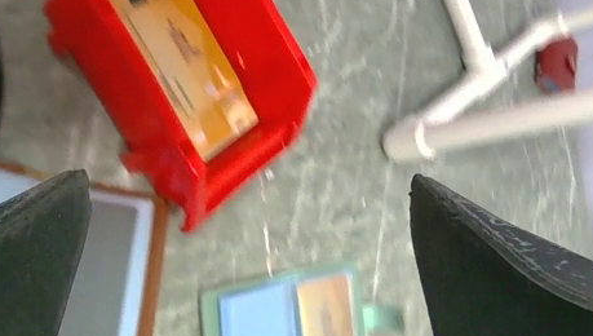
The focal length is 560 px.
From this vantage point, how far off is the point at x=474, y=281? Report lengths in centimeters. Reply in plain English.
In this image, the depth of the point at x=474, y=281 is roughly 10.5 cm.
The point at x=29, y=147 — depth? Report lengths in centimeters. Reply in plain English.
The camera is separated from the point at x=29, y=147 by 32.9 cm.
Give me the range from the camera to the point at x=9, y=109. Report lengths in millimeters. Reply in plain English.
Relative to the camera, the point at x=9, y=109 sits at a depth of 323 mm.
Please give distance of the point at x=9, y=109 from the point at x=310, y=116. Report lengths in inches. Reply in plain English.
The point at x=9, y=109 and the point at x=310, y=116 are 9.7 in apart.
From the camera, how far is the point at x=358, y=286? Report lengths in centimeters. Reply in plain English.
The range from the camera to the point at x=358, y=286 is 49.8 cm.
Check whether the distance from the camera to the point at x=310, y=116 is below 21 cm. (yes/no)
No.
